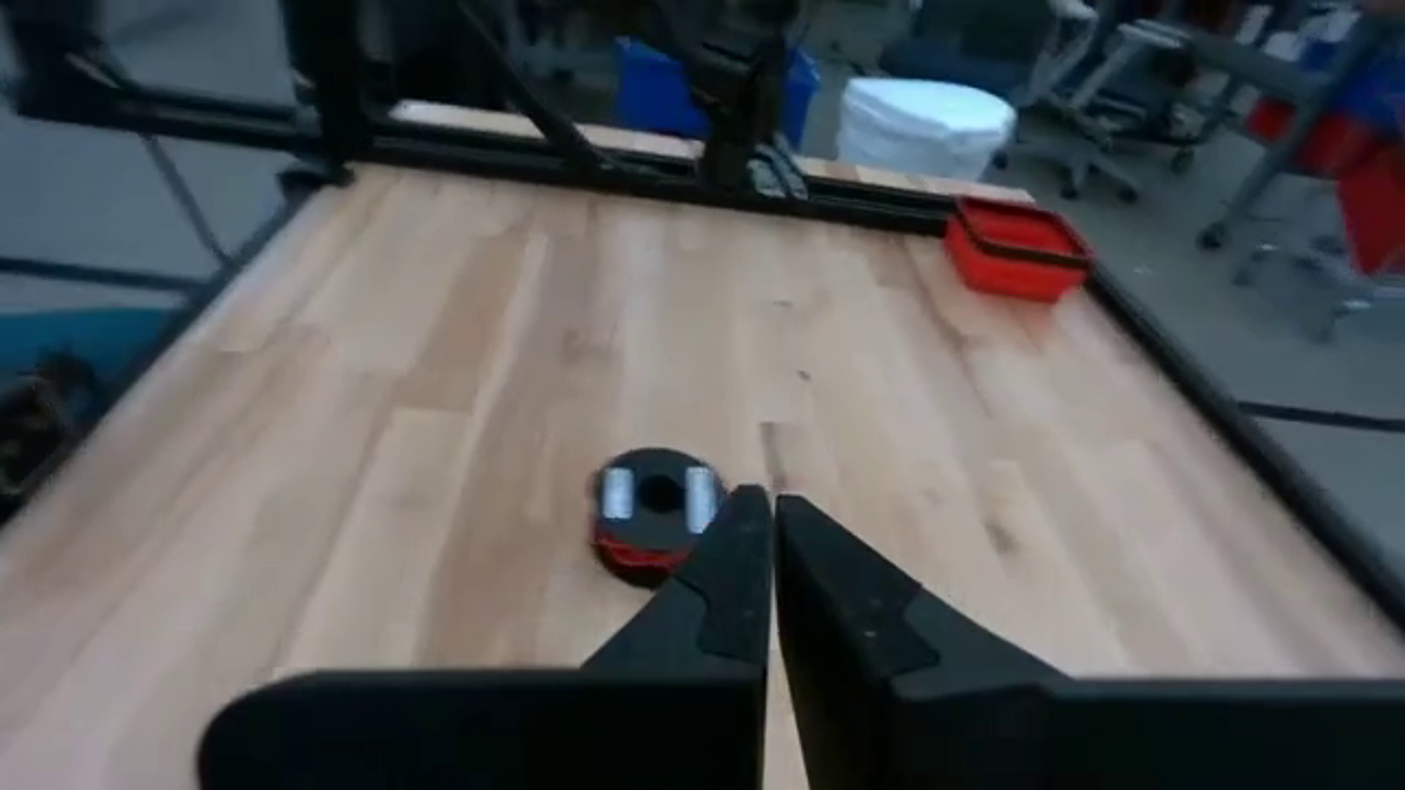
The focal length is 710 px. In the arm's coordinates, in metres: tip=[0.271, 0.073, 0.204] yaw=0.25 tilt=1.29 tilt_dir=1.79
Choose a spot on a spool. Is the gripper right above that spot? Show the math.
Spool: at (661, 492)
Spot straight below the gripper: below the picture
Gap right in the picture ≈ -0.012 m
Gap up in the picture ≈ 0.182 m
Picture right, in the arm's axes = (cos(yaw), sin(yaw)) = (cos(0.25), sin(0.25)) = (0.969, 0.247)
Picture up, in the arm's axes = (-sin(yaw), cos(yaw)) = (-0.247, 0.969)
Move = gap right × picture right + gap up × picture up = -0.012 × (0.969, 0.247) + 0.182 × (-0.247, 0.969) = (-0.057, 0.173) m
Goal = tip + move = (0.271, 0.073) + (-0.057, 0.173) = (0.214, 0.246) m
Distance to move = √((-0.057)² + 0.173²) = 0.182 m
Lined up (within 0.02 m)? 0.182 ≥ 0.02, so no
